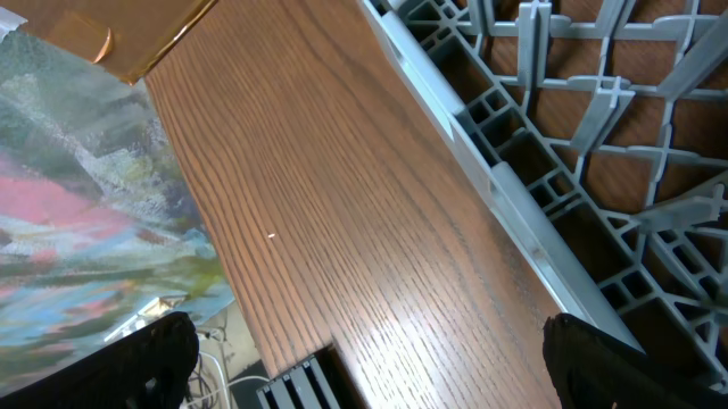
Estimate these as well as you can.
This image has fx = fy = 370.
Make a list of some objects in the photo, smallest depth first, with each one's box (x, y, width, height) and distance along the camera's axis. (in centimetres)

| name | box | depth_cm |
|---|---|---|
| gray plastic dish rack | [359, 0, 369, 393] | 25.8 |
| brown cardboard box | [0, 0, 216, 84] | 37.5 |
| colorful painted canvas | [0, 32, 233, 363] | 60.0 |

